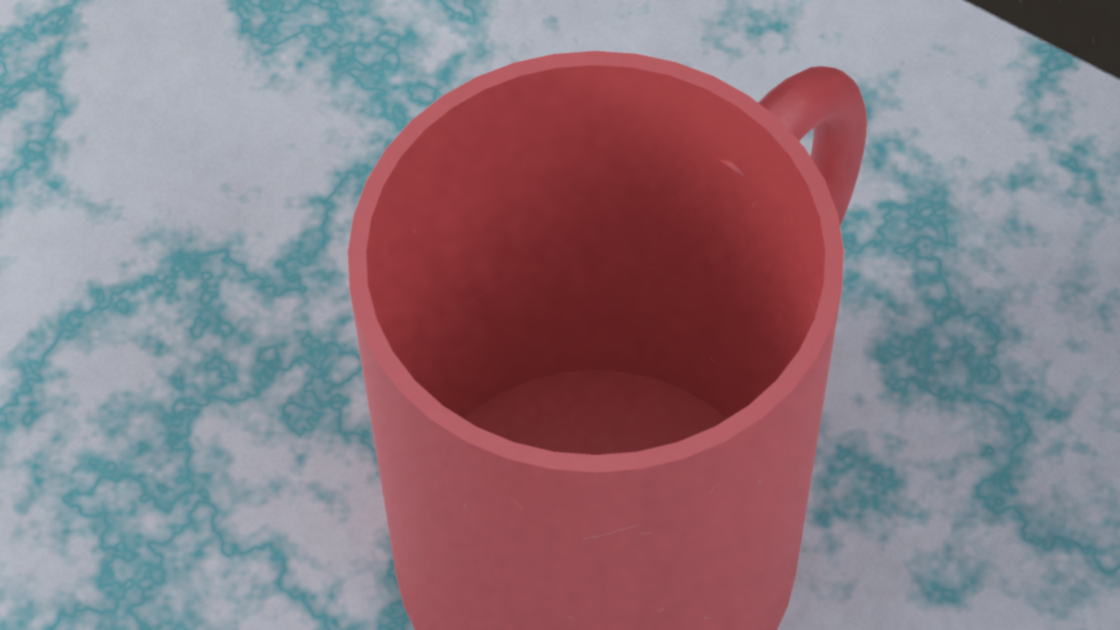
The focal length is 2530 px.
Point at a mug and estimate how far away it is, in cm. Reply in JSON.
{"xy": [602, 332], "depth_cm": 50.6}
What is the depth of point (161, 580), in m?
0.501
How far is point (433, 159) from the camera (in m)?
0.431
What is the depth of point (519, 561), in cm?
42.2
